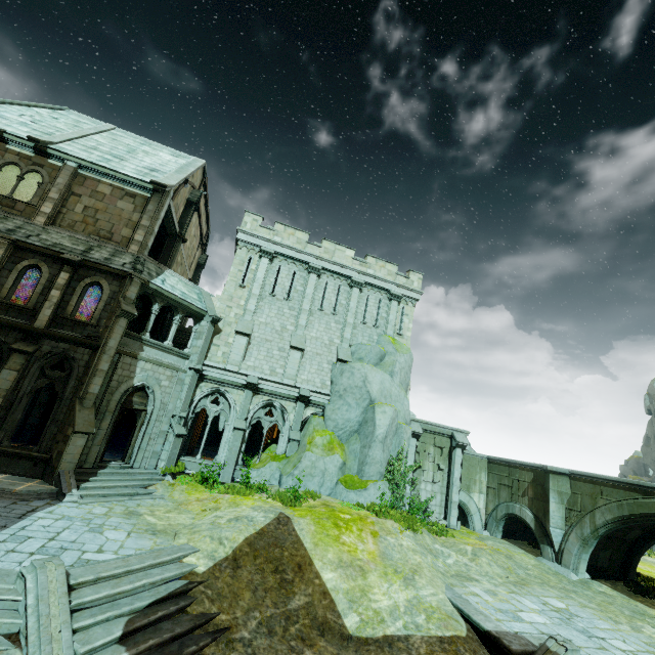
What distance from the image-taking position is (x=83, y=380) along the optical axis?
1393 centimetres

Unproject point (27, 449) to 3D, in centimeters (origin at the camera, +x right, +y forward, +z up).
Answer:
(-1194, 1302, -486)

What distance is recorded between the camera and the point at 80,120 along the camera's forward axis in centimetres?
2138

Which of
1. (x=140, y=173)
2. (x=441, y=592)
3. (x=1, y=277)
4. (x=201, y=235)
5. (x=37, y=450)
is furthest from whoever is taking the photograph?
(x=201, y=235)

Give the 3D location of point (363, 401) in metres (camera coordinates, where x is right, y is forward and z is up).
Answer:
(2.16, 19.47, -4.41)

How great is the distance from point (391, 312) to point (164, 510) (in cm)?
1749

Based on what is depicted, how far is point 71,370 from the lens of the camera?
14.0 meters

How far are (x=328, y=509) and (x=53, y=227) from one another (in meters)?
18.8

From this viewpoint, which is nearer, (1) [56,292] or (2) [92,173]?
(1) [56,292]

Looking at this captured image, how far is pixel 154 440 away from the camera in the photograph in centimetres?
1664

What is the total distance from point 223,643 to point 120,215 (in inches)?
726

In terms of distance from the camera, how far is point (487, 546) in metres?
18.2

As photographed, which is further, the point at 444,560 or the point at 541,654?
the point at 444,560

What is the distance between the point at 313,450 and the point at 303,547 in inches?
259

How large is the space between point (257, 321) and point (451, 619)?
16.4m

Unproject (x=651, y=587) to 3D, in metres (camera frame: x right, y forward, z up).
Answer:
(15.38, 15.55, -12.36)

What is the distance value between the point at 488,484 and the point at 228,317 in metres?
20.7

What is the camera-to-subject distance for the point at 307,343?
69.8ft

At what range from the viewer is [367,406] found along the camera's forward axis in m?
19.5

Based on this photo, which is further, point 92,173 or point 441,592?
point 92,173

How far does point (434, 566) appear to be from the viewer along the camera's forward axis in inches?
501

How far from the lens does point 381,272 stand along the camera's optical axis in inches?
956

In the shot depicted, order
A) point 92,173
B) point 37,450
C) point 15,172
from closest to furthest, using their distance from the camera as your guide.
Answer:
point 37,450 < point 92,173 < point 15,172
